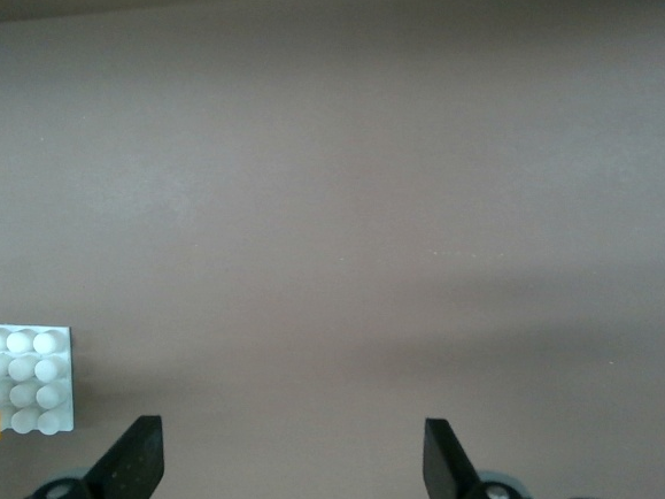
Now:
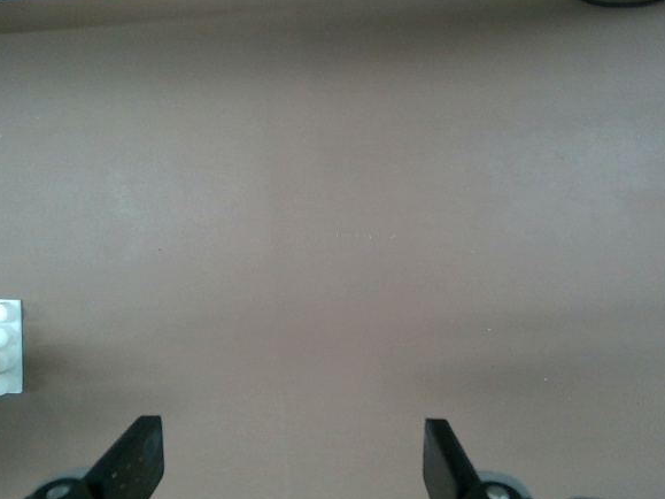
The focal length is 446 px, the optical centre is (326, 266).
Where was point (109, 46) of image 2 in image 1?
[164, 31]
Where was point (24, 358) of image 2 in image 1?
[75, 391]
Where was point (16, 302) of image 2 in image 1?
[65, 330]
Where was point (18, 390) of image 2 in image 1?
[70, 427]
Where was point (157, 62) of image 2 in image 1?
[221, 49]
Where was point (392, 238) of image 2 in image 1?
[498, 255]
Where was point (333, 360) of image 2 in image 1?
[427, 395]
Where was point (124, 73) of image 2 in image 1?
[182, 62]
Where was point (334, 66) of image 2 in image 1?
[432, 50]
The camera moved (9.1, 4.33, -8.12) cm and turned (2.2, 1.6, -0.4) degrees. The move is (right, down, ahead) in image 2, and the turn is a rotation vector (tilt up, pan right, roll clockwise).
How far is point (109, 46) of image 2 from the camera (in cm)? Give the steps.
In image 1: (164, 31)
Lens distortion: small
Without the rotation = (164, 31) rotated by (-2.2, -1.6, 0.4) degrees = (155, 49)
Parallax in x = 155 − 109 = 46 px
Pixels from centre = 155 − 326 = -171 px
Depth = (focal length × move right − pixels from centre × move ahead) / parallax = (446 × 9.1 − (-171) × (-8.12)) / 46 = (4058.6 − 1388.52) / 46 = 2670.08 / 46 = 58.0 cm
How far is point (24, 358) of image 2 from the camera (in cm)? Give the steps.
In image 1: (75, 391)
Lens distortion: small
Without the rotation = (75, 391) rotated by (-2.2, -1.6, 0.4) degrees = (54, 410)
Parallax in y = 410 − 358 = 52 px
Pixels from centre = 410 − 266 = 144 px
Depth = (focal length × move down − pixels from centre × move ahead) / parallax = (446 × 4.33 − 144 × (-8.12)) / 52 = (1931.18 − (-1169.28)) / 52 = 3100.46 / 52 = 59.6 cm
